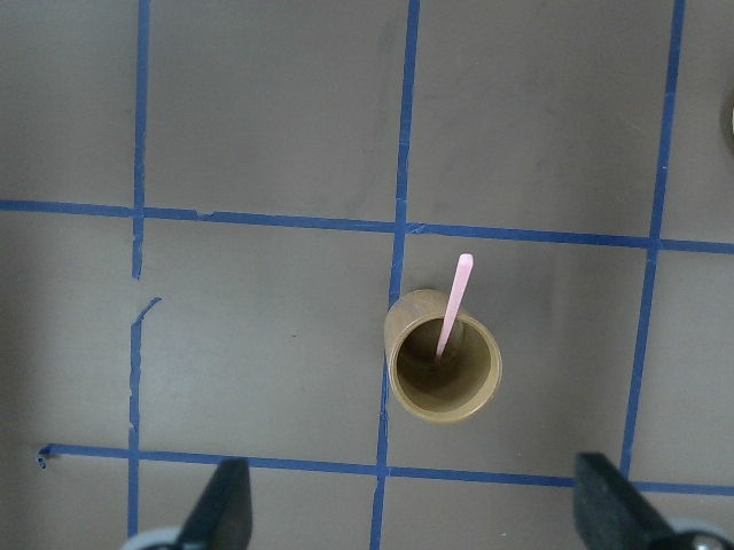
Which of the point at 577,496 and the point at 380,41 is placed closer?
the point at 577,496

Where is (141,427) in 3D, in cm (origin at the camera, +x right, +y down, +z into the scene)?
(-22.2, 14.8, 52.1)

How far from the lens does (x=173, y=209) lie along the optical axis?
1.623ft

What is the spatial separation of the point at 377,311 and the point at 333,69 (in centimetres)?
22.4

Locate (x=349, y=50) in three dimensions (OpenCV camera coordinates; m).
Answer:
(-0.017, -0.202, 0.475)

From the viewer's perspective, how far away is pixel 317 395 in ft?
1.688

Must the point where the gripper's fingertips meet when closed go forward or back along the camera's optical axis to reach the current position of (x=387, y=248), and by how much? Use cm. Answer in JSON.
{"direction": "forward", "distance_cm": 33.6}

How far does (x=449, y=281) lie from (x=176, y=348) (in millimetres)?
268

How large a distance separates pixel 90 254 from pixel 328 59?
11.31 inches

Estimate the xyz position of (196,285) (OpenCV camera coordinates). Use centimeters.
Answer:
(-16.2, 0.8, 50.3)

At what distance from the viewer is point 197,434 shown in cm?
52.1

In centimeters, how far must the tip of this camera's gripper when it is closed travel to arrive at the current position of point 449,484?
39.9

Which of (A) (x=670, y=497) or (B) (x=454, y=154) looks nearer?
(B) (x=454, y=154)

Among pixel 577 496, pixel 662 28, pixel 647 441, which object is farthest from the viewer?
pixel 647 441

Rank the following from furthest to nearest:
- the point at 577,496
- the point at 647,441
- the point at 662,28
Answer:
1. the point at 647,441
2. the point at 662,28
3. the point at 577,496

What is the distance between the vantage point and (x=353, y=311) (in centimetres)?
50.4

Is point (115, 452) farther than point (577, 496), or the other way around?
point (115, 452)

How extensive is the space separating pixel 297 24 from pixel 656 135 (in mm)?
338

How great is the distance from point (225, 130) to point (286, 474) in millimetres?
335

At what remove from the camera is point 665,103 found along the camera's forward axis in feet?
1.569

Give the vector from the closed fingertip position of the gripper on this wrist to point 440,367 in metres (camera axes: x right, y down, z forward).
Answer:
(0.054, 0.025, 0.329)

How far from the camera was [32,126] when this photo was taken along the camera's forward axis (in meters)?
0.487

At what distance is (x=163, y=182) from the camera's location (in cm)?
49.2

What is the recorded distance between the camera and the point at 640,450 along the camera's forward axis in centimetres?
51.9

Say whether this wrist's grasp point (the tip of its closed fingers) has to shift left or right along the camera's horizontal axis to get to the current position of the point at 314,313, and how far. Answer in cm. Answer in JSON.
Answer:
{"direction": "left", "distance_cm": 6.3}

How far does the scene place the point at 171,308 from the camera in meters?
0.506

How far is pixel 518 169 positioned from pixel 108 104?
1.242 ft
